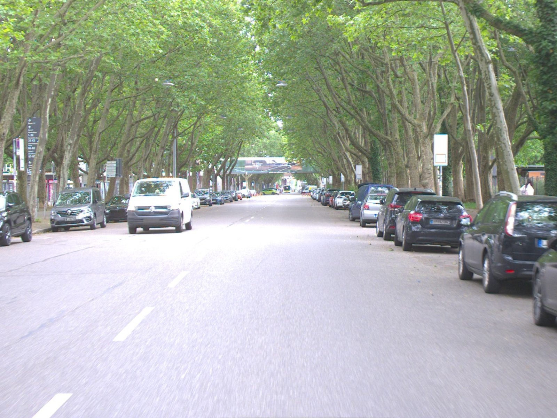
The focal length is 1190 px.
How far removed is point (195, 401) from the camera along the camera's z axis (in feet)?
27.9

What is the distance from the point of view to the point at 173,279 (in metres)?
19.0

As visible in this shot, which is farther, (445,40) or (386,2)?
(445,40)

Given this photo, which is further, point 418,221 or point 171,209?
point 171,209

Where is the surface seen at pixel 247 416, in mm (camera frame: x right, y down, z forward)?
(-209, 1378, 8013)

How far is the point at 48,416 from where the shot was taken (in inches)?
312

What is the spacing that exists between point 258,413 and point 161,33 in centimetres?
4913

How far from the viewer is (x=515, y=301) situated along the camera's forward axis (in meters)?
16.9

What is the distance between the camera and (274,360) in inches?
414

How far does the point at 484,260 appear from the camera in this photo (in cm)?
1913

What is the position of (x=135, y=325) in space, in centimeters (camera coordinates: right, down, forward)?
(-156, 126, 1302)

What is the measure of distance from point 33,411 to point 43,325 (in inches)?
198

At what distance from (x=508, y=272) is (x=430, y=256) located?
361 inches

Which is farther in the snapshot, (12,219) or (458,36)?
(458,36)

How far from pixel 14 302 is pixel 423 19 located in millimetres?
26662

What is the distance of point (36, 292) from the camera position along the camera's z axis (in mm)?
17285

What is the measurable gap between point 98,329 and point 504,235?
7237 mm

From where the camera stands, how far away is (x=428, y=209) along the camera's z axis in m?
29.7

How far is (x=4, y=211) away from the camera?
3416 cm

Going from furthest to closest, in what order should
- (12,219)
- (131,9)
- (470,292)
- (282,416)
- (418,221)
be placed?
1. (131,9)
2. (12,219)
3. (418,221)
4. (470,292)
5. (282,416)

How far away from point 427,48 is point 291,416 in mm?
43474

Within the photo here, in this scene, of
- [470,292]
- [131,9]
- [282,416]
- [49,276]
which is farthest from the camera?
[131,9]

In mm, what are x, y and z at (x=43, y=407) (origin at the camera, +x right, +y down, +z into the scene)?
(-1630, 1361, 8302)
